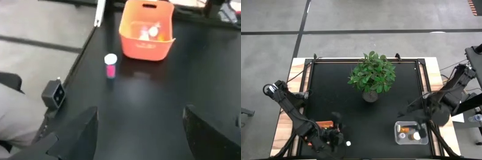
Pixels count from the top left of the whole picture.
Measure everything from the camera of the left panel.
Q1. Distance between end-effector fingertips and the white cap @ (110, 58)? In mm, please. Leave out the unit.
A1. 363

